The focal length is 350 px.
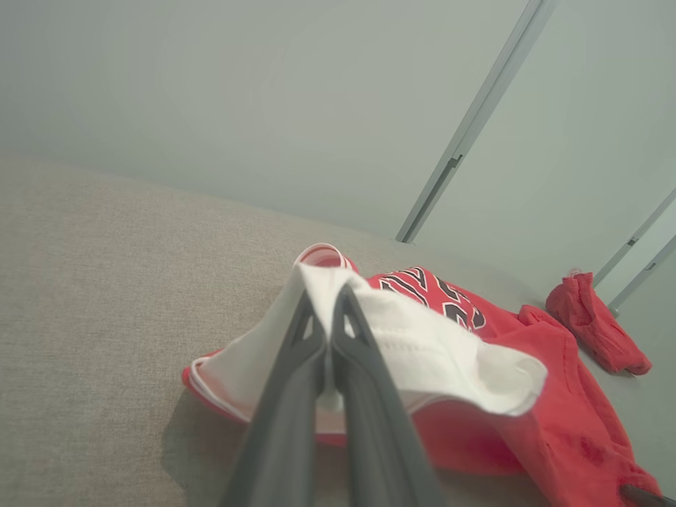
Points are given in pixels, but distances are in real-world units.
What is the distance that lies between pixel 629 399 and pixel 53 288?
61.0cm

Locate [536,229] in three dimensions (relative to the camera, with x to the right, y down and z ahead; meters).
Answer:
(0.619, -0.075, 1.087)

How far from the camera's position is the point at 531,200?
1012 mm

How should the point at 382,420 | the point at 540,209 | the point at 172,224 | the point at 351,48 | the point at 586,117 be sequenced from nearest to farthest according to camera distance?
the point at 382,420, the point at 172,224, the point at 351,48, the point at 586,117, the point at 540,209

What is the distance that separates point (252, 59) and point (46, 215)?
0.465 metres

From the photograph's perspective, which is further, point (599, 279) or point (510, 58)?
point (599, 279)

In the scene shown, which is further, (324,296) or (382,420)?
(324,296)

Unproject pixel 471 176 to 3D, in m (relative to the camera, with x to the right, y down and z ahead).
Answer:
(0.340, -0.196, 0.896)

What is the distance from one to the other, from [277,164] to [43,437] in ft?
2.095

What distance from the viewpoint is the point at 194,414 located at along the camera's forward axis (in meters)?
0.179

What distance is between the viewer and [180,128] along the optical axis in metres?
0.629

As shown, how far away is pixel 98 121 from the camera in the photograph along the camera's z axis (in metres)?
0.583

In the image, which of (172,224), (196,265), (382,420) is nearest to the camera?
(382,420)

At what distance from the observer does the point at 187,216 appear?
1.147 feet

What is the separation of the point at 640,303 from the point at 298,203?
127.8 cm

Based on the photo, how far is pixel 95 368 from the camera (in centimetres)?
17.6

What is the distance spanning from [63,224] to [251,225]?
17.3 cm

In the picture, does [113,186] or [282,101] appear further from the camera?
[282,101]

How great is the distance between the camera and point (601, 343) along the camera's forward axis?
46.5 cm

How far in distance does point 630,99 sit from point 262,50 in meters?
0.954

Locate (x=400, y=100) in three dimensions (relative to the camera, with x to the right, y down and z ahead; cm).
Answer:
(12.8, -31.6, 72.9)

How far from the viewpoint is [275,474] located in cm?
5.3

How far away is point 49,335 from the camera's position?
0.180 metres
